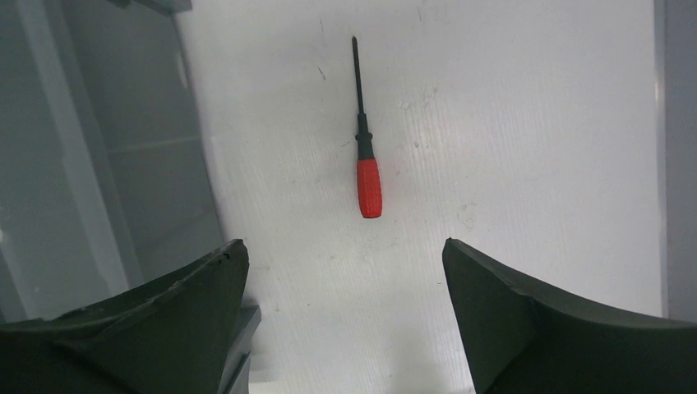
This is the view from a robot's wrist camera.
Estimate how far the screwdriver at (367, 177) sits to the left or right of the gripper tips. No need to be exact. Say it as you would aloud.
right by twenty millimetres
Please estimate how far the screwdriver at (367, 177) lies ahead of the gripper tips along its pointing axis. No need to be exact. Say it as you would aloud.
one hundred forty-three millimetres
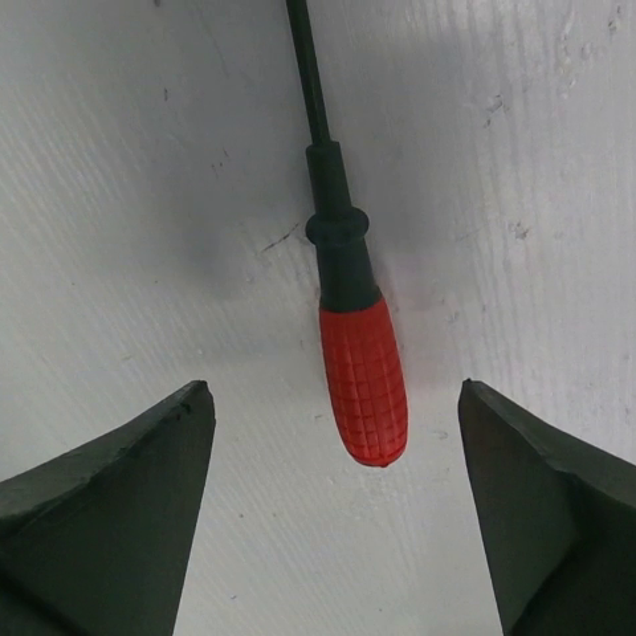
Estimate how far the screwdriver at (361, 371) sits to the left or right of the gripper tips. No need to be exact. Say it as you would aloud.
right by seven millimetres
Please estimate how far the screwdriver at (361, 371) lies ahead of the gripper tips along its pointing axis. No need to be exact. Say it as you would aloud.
eight millimetres
